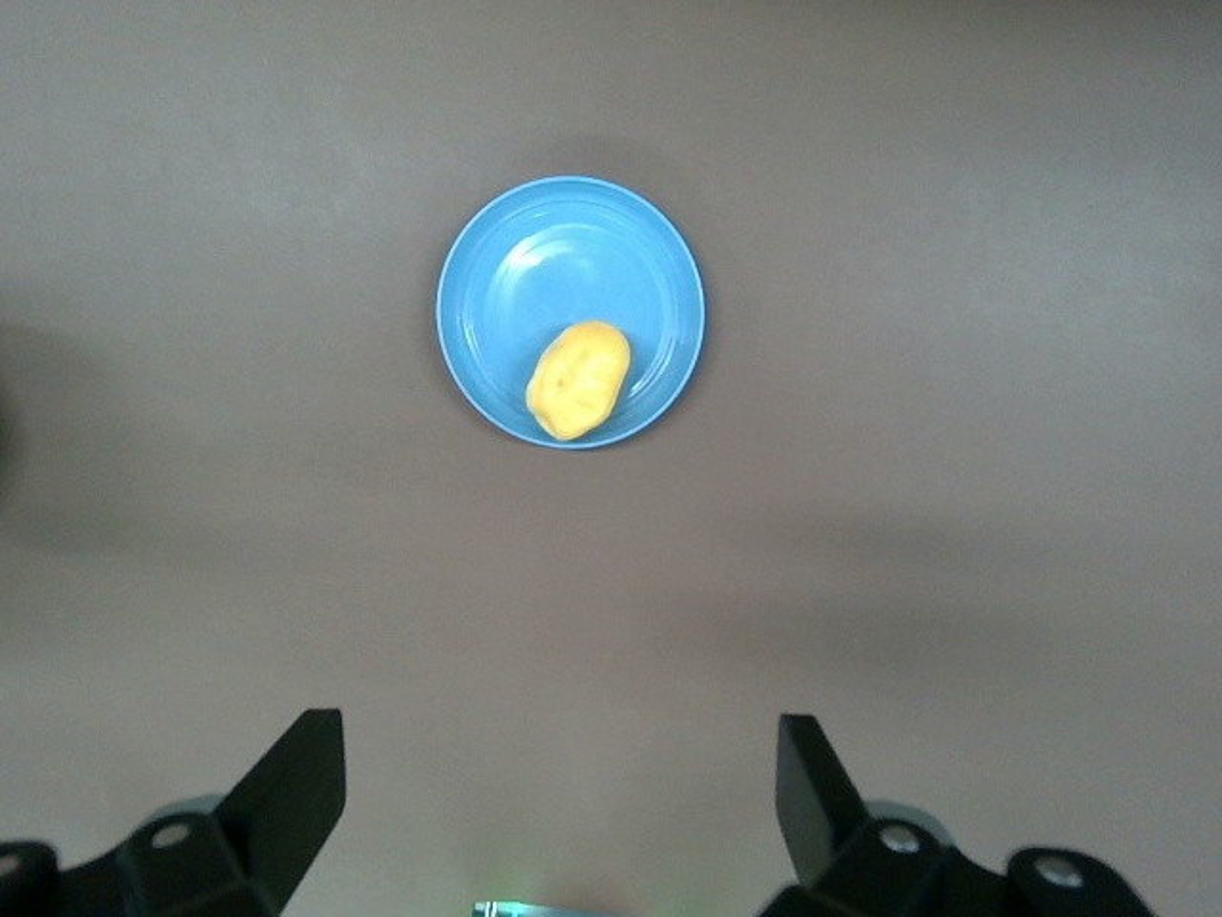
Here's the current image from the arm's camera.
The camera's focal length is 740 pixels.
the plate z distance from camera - 0.562 m
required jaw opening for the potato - 0.065 m
